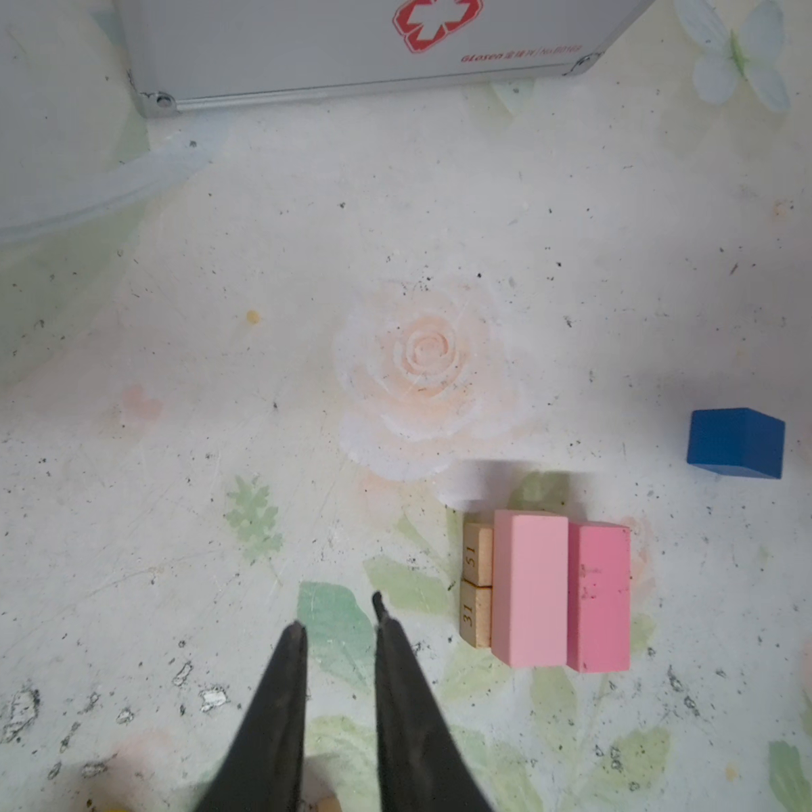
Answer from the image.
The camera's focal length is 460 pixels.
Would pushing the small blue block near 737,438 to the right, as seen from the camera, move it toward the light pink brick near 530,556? No.
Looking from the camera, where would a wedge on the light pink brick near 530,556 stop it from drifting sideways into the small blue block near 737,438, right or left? Right.
